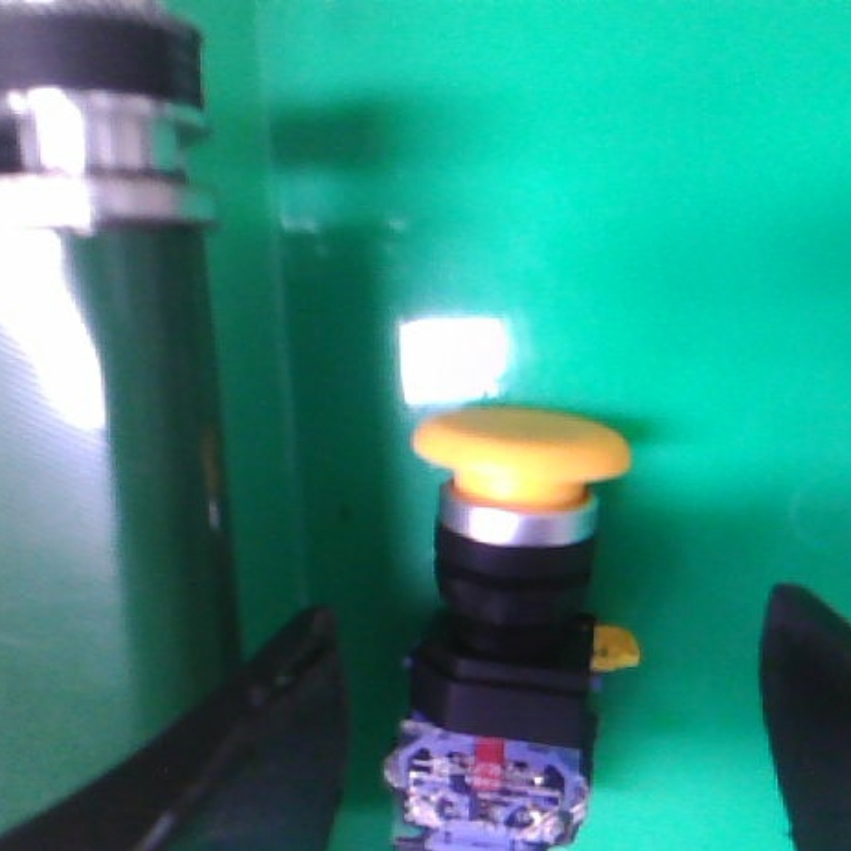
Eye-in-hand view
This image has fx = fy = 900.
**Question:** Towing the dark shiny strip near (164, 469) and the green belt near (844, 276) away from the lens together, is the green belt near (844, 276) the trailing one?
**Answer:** no

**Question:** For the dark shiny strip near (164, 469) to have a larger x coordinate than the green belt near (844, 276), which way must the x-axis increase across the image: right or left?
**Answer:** left

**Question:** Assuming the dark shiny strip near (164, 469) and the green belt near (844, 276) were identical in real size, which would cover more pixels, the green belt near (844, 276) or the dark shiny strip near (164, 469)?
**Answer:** the dark shiny strip

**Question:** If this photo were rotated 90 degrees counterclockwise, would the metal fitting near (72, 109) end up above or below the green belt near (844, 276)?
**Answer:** below

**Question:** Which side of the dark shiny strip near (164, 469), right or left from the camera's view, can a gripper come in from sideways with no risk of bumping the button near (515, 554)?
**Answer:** left

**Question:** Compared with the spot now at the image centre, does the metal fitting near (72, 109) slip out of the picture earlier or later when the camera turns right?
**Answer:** earlier

